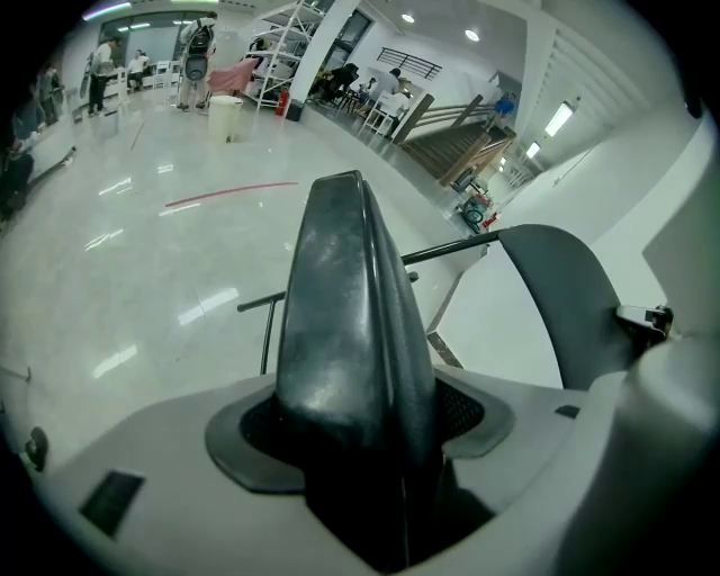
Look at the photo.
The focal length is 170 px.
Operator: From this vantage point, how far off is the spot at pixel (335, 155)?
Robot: roughly 183 centimetres
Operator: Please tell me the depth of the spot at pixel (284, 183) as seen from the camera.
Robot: roughly 110 centimetres
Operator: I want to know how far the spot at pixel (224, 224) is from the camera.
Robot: roughly 72 centimetres
